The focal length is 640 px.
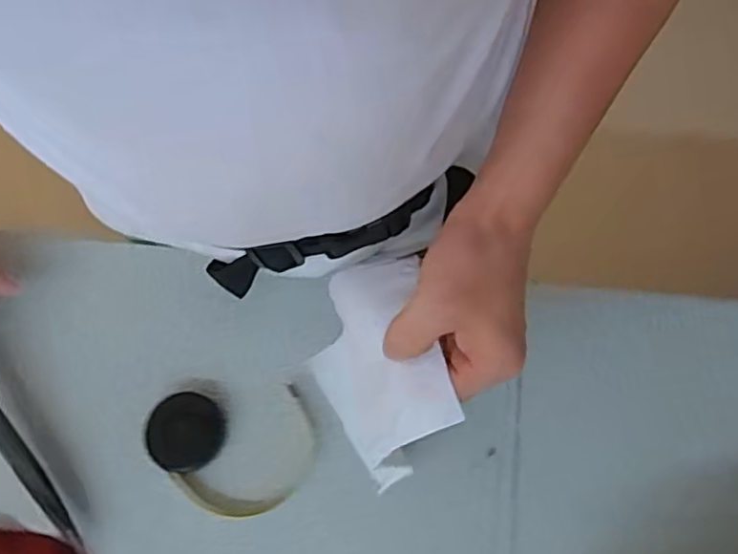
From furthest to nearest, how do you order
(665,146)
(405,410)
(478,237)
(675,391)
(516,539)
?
(675,391) > (516,539) > (665,146) > (405,410) > (478,237)

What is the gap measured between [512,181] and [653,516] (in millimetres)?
292

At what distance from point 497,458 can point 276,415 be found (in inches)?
6.42

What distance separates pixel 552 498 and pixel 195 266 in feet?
1.06

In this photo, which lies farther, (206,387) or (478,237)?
(206,387)

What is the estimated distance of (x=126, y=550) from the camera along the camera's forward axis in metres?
0.45

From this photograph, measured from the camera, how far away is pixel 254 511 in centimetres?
44.6

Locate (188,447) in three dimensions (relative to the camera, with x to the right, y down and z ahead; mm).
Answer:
(-128, 121, 462)

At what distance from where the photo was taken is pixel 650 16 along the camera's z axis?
32.2 cm

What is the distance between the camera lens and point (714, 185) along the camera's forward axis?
372mm

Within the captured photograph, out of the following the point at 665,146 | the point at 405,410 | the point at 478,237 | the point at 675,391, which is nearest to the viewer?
the point at 478,237

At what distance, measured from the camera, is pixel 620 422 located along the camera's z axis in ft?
1.58

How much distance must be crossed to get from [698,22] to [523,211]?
159 mm

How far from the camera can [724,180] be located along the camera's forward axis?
14.38 inches

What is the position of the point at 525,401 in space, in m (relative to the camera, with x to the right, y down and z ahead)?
(0.116, 0.092, 0.474)

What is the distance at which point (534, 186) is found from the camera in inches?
12.86

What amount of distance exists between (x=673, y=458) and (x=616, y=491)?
5.1 cm

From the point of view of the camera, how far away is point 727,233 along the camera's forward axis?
381 millimetres

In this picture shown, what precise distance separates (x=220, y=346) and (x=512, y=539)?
25.5 centimetres

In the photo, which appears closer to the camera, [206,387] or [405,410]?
[405,410]

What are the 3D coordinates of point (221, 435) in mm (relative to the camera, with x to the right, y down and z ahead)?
(-106, 114, 470)

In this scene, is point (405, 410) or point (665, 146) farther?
point (665, 146)

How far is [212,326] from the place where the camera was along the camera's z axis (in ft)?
1.66
